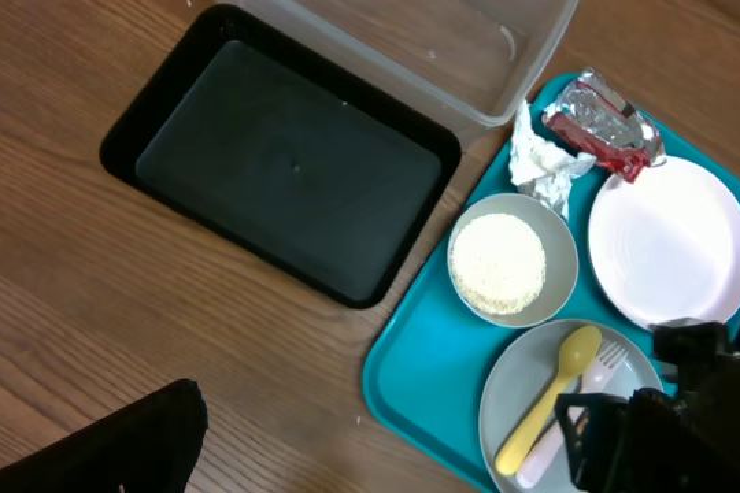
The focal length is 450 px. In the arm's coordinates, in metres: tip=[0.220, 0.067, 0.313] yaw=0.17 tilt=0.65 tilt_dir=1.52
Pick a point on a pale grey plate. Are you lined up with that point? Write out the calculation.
Pale grey plate: at (526, 364)
Spot straight below the gripper: (356, 342)
Offset right in the image ≈ 0.162 m
Offset up in the image ≈ -0.021 m
Image right, in the arm's axes = (cos(yaw), sin(yaw)) = (cos(0.17), sin(0.17)) = (0.986, 0.169)
Image up, in the arm's axes = (-sin(yaw), cos(yaw)) = (-0.169, 0.986)
Move = offset right × image right + offset up × image up = 0.162 × (0.986, 0.169) + (-0.021) × (-0.169, 0.986) = (0.163, 0.007) m
Target = tip + move = (0.220, 0.067) + (0.163, 0.007) = (0.383, 0.074) m
Length of the move = √(0.163² + 0.007²) = 0.163 m
Lined up (within 0.02 m)? 0.163 ≥ 0.02, so no
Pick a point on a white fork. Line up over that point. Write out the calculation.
White fork: at (611, 355)
Spot straight below the gripper: (356, 342)
Offset right in the image ≈ 0.247 m
Offset up in the image ≈ -0.012 m
Image right, in the arm's axes = (cos(yaw), sin(yaw)) = (cos(0.17), sin(0.17)) = (0.986, 0.169)
Image up, in the arm's axes = (-sin(yaw), cos(yaw)) = (-0.169, 0.986)
Move = offset right × image right + offset up × image up = 0.247 × (0.986, 0.169) + (-0.012) × (-0.169, 0.986) = (0.246, 0.030) m
Target = tip + move = (0.220, 0.067) + (0.246, 0.030) = (0.466, 0.097) m
Length of the move = √(0.246² + 0.030²) = 0.248 m
Lined up already (within 0.02 m)? 0.248 ≥ 0.02, so no
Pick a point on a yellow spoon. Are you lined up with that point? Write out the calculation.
Yellow spoon: at (581, 344)
Spot straight below the gripper: (356, 342)
Offset right in the image ≈ 0.210 m
Offset up in the image ≈ -0.001 m
Image right, in the arm's axes = (cos(yaw), sin(yaw)) = (cos(0.17), sin(0.17)) = (0.986, 0.169)
Image up, in the arm's axes = (-sin(yaw), cos(yaw)) = (-0.169, 0.986)
Move = offset right × image right + offset up × image up = 0.210 × (0.986, 0.169) + (-0.001) × (-0.169, 0.986) = (0.207, 0.035) m
Target = tip + move = (0.220, 0.067) + (0.207, 0.035) = (0.427, 0.102) m
Length of the move = √(0.207² + 0.035²) = 0.210 m
Lined up (within 0.02 m)? 0.210 ≥ 0.02, so no
